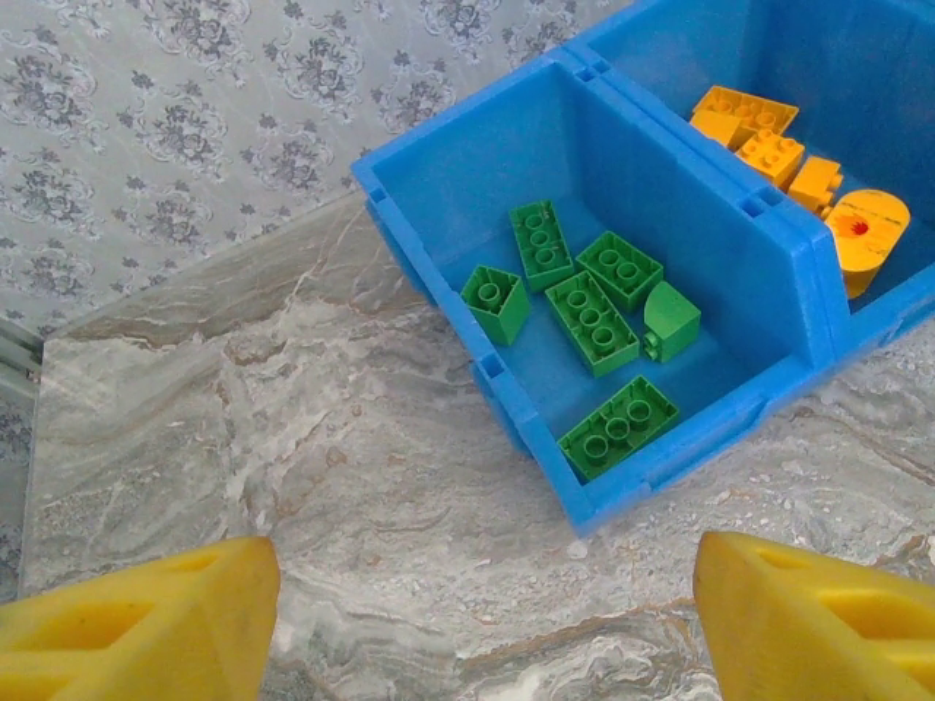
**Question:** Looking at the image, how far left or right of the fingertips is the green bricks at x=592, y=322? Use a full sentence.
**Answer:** Compared with the fingertips, the green bricks at x=592, y=322 sits off to the side by 7.0 cm to the right.

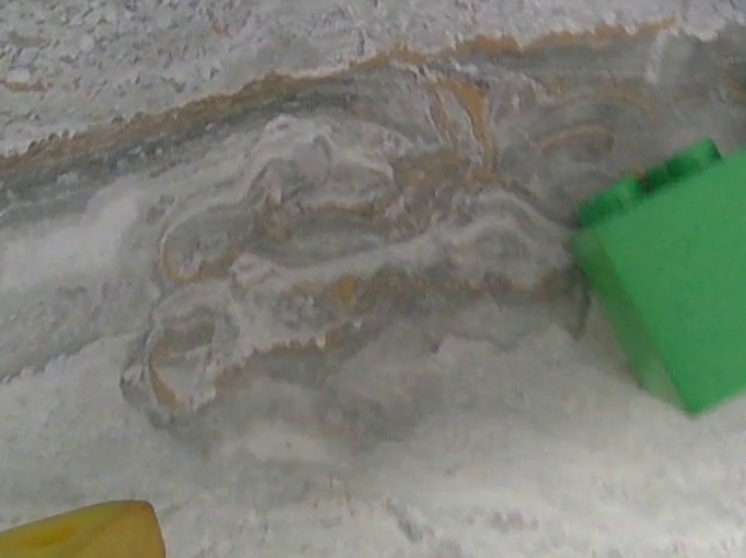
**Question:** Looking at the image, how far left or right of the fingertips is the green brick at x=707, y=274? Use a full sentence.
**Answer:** Compared with the fingertips, the green brick at x=707, y=274 sits off to the side by 4.4 cm to the right.

